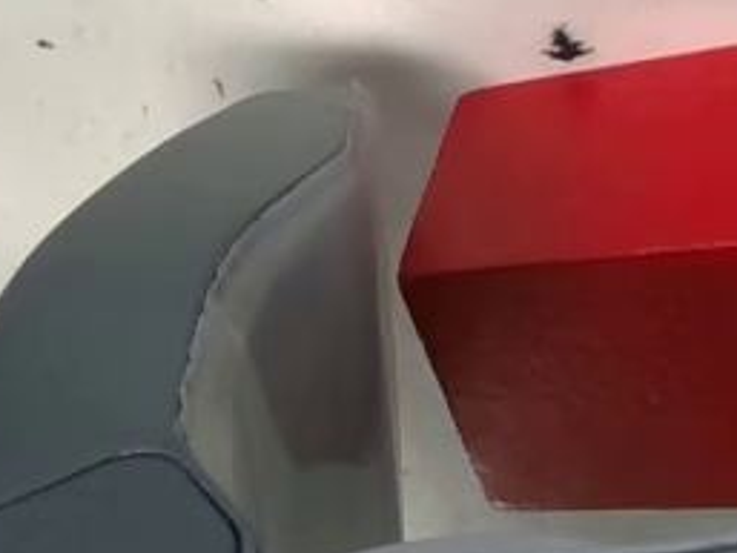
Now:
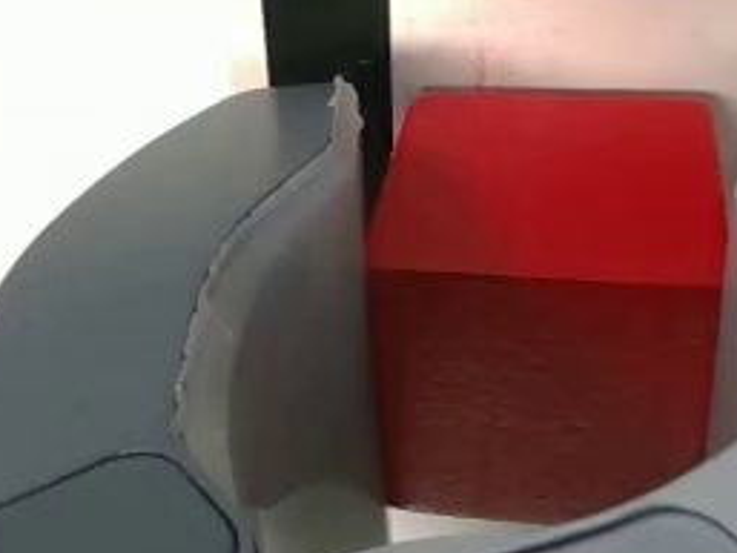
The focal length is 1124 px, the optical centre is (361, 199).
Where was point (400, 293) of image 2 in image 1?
moved
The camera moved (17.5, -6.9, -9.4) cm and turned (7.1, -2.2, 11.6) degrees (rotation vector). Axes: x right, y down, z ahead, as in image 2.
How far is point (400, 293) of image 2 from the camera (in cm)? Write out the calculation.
In image 1: it moved, so can't triangulate
Depth ≈ 12.4 cm
